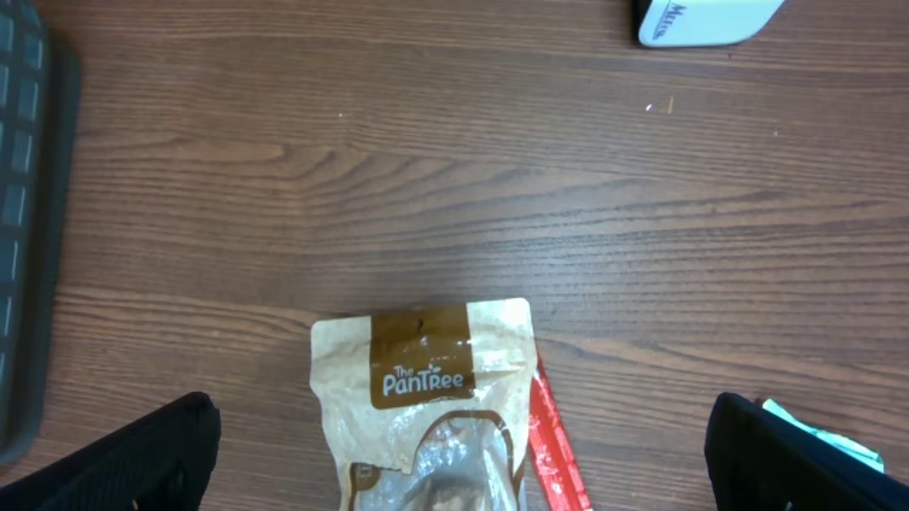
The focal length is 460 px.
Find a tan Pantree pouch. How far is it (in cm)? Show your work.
Position in the image: (423, 371)
Edge pixels: (321, 405), (527, 405)
Size in pixels = 527 - 321 = 206 px
Physical size ≈ 14.2 cm
Depth = focal length * physical size / size in pixels = 460 * 14.2 / 206 = 31.7 cm
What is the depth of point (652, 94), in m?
0.348
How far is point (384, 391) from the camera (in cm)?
30.4
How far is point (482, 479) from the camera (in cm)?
31.0
